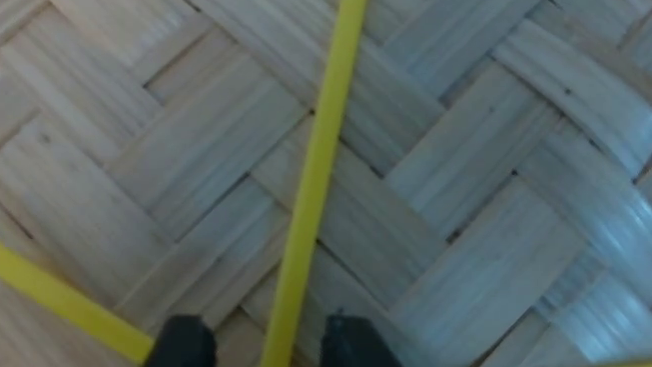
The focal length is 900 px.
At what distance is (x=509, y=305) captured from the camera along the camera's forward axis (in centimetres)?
12.5

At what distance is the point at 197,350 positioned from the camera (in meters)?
0.10

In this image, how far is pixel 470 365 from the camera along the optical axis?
0.403 ft

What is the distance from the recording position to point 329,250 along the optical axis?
12.6 centimetres

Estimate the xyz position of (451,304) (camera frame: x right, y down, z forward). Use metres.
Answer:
(0.017, 0.016, 0.124)

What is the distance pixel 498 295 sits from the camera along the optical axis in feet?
0.41

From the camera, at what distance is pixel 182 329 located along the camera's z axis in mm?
110

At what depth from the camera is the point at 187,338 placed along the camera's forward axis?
10.6 cm

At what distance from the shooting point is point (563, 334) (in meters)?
0.12

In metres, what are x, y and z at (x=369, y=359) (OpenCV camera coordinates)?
(0.005, 0.020, 0.103)

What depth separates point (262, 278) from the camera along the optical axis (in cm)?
12.4
